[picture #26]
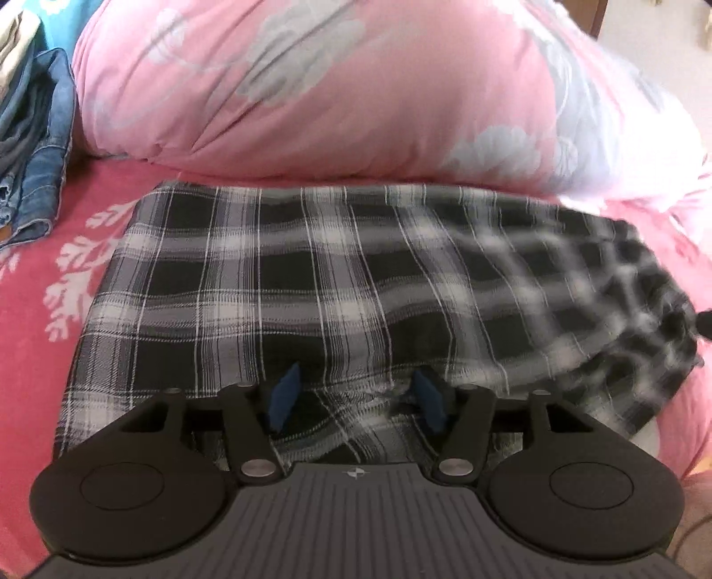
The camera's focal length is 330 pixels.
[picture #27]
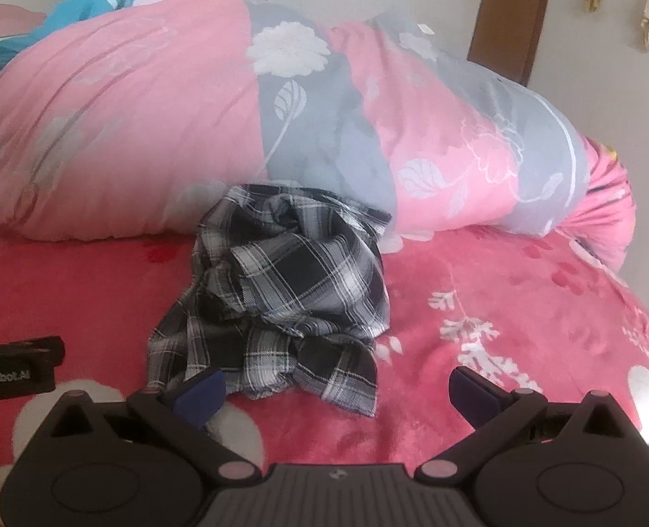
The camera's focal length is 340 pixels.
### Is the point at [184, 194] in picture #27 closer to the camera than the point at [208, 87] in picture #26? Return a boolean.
false

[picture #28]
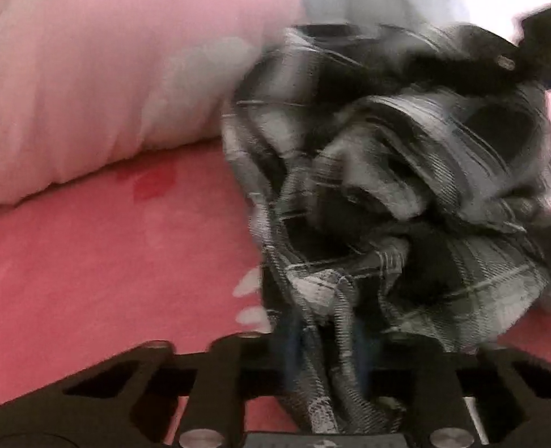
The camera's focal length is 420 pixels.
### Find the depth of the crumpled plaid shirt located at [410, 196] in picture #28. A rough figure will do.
16 centimeters

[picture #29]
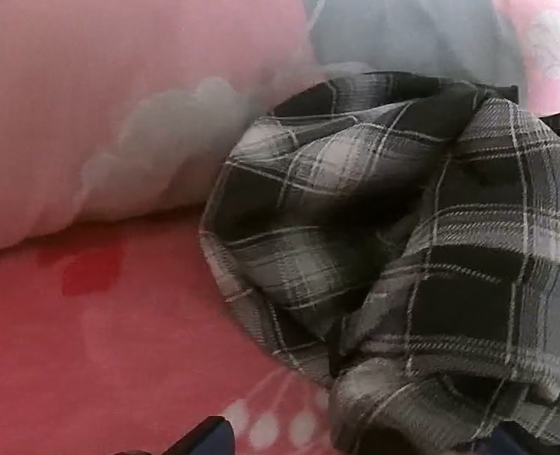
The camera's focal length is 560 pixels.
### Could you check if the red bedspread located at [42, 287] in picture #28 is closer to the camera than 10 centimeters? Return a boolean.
false

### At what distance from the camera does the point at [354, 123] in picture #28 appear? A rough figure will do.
18 centimeters

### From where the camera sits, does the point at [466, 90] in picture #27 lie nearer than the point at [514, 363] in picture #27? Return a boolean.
false

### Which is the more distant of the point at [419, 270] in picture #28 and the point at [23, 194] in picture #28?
the point at [23, 194] in picture #28

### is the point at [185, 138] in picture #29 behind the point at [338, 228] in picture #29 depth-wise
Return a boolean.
true

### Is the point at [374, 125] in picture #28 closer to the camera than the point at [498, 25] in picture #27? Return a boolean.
true

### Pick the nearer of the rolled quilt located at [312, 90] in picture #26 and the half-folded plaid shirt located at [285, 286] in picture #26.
the half-folded plaid shirt

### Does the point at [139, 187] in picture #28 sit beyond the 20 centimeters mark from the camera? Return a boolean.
true

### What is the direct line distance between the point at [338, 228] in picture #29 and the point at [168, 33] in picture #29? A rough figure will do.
12 centimeters

